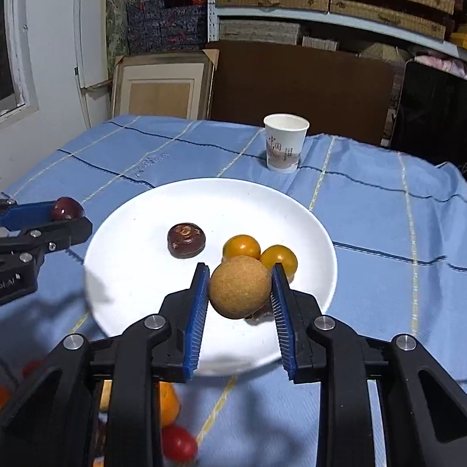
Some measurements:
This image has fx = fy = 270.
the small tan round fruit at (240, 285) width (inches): 1.1
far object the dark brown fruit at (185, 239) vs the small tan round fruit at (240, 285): dark brown fruit
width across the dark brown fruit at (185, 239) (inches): 1.6
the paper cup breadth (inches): 2.3
